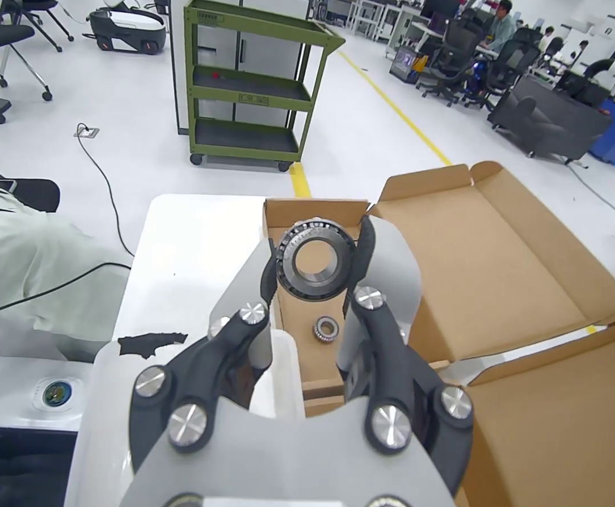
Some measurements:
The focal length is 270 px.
1. what is distance of point (130, 198) to the camera
1.25 meters
2. what is distance of point (184, 131) to the camera
1.65 meters
3. what is distance of point (315, 440) to the camera
0.06 meters
4. what is distance of point (218, 193) to the camera
1.39 meters
5. what is distance of point (493, 207) to the camera
0.48 meters
6. what is distance of point (539, 101) to the camera
2.20 meters
7. the depth at point (277, 92)?
1.31 meters
